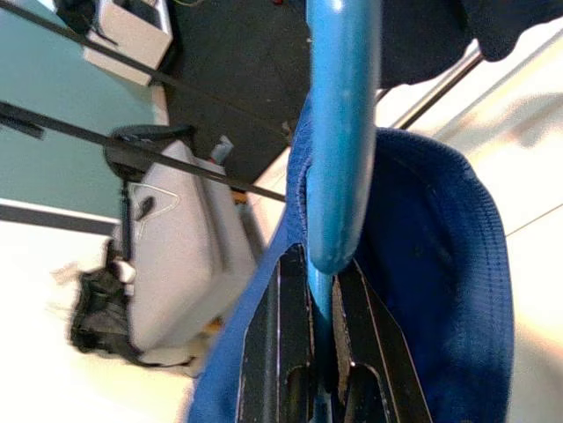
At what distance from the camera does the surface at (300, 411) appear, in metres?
0.065 metres.

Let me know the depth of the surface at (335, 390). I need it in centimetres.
7.9 centimetres.

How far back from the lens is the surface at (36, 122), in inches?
20.1 inches.

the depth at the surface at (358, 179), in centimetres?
6.0 centimetres.

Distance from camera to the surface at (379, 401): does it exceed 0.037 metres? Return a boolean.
True

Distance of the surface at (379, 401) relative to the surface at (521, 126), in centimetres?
87.1 centimetres.

